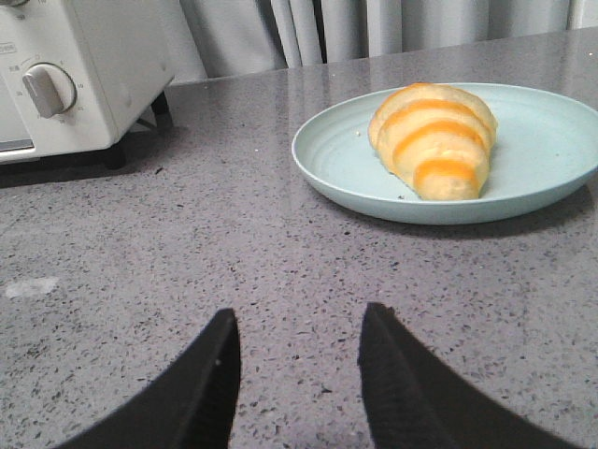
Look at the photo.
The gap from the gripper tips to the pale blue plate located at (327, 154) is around 24.3 centimetres.
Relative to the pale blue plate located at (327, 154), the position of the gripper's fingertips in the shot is lower.
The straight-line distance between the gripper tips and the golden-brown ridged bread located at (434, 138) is 19.0 centimetres.
